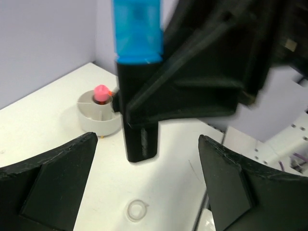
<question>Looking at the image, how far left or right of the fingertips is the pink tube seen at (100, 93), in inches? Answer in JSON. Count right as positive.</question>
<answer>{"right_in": -6.1}</answer>
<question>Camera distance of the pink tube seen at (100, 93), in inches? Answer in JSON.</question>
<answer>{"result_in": 21.9}</answer>
